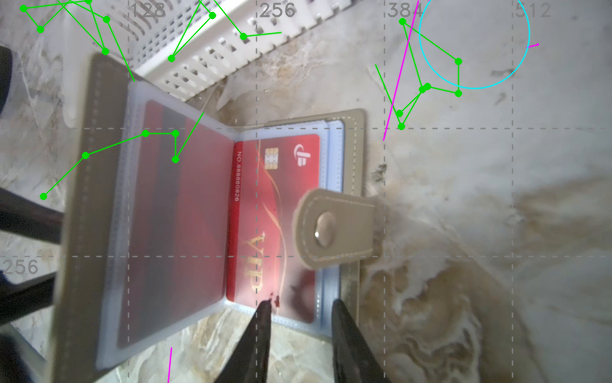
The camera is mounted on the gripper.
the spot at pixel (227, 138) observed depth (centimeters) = 12.1
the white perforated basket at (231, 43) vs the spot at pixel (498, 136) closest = spot at pixel (498, 136)
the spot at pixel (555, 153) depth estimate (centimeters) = 7.6
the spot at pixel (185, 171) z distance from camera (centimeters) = 9.8
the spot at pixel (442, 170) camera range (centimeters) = 9.0
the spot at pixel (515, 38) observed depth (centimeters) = 8.3
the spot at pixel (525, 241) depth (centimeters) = 7.8
